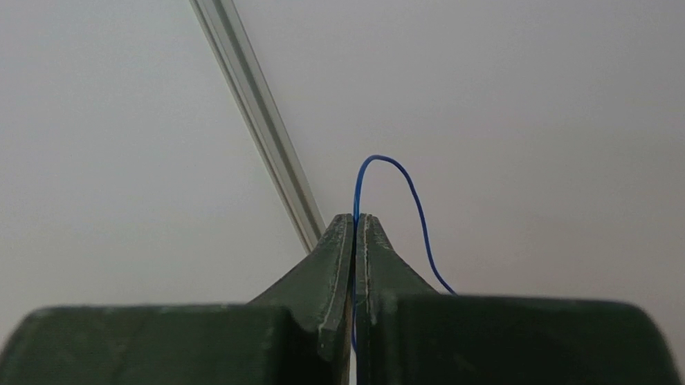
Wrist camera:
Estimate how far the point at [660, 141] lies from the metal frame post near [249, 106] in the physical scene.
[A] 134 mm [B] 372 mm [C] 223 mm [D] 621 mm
B
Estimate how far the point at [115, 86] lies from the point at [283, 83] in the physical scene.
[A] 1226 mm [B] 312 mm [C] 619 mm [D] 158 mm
D
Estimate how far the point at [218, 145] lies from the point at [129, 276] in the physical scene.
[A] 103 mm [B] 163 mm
B
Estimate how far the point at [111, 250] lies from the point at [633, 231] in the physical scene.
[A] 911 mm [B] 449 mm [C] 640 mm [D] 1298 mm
B
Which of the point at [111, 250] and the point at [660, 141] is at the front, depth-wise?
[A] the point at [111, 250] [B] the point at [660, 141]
B
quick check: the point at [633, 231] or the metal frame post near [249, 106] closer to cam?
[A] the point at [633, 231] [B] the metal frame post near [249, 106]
A
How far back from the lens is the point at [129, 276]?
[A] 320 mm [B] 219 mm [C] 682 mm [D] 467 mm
D
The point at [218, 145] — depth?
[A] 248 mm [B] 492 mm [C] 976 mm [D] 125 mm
B
